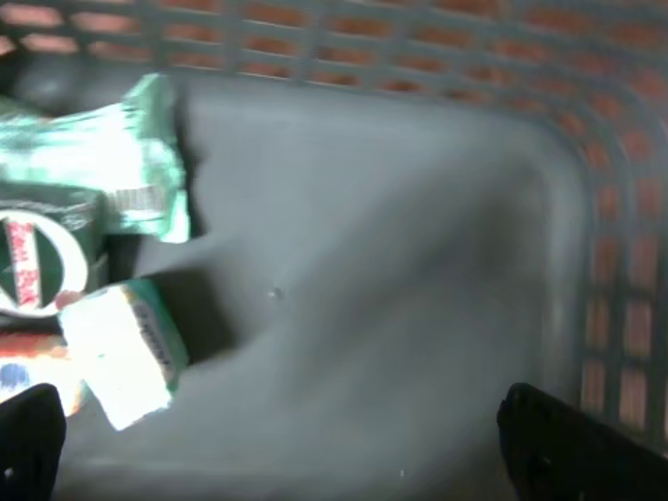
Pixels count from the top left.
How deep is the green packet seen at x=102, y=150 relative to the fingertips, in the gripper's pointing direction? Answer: about 13.7 cm
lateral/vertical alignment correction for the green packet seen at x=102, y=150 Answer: 8.1 cm to the left, then 2.2 cm up
